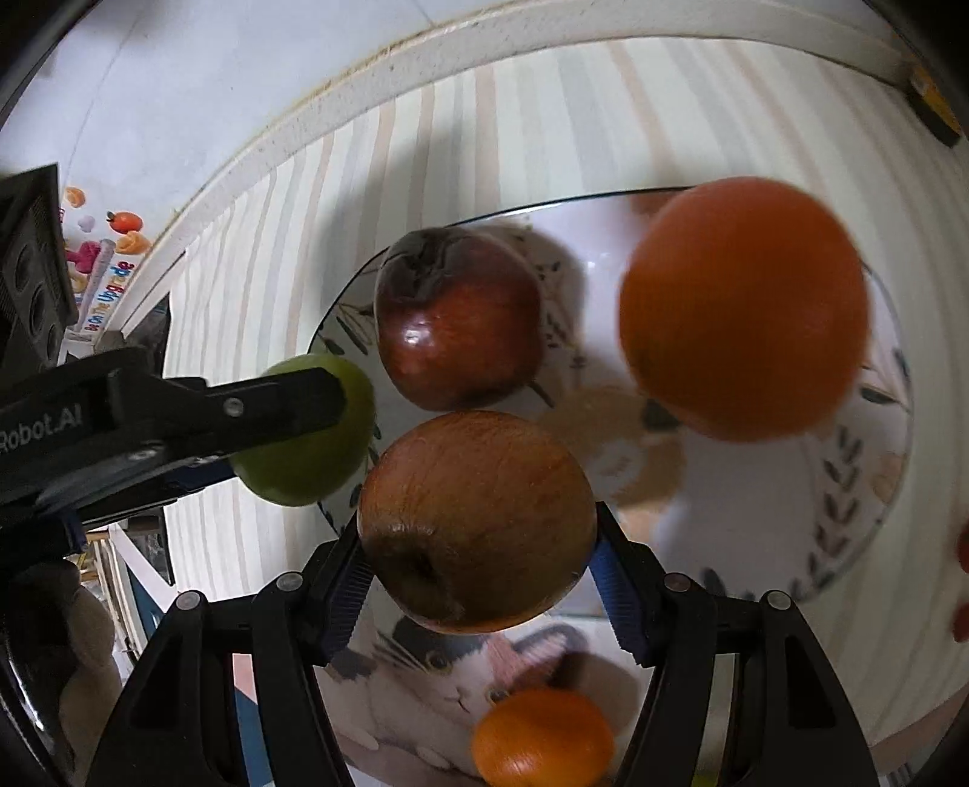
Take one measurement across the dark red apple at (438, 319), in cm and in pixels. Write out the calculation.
True size ≈ 5.1 cm
Endpoints: (375, 323), (540, 314)
Size in the image = √((540 - 375)² + (323 - 314)²) = 165 px
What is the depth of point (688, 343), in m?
0.073
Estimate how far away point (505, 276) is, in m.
0.105
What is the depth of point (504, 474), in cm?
8.1
